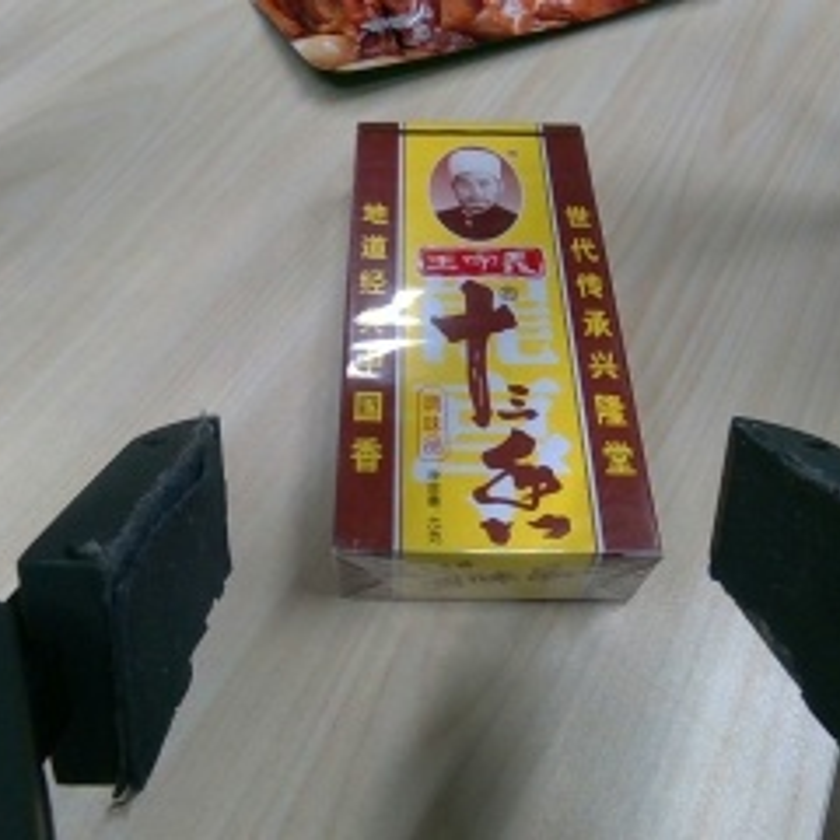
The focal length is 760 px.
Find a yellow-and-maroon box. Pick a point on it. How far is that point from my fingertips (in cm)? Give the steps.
Where the fingertips would meet: pixel (470, 470), depth ~ 11.4 cm
Yellow-and-maroon box: pixel (495, 498), depth ~ 13.9 cm
Forward = object depth - fingertip depth = 13.9 - 11.4 = 2.5 cm
Right of the fingertips ~ 0.7 cm
Down from the fingertips ~ 0.7 cm
Distance = sqrt(forward**2 + right**2 + down**2) = sqrt(2.5**2 + 0.7**2 + 0.7**2) = 2.7 cm
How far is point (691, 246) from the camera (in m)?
0.208
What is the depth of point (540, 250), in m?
0.172
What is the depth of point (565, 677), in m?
0.146
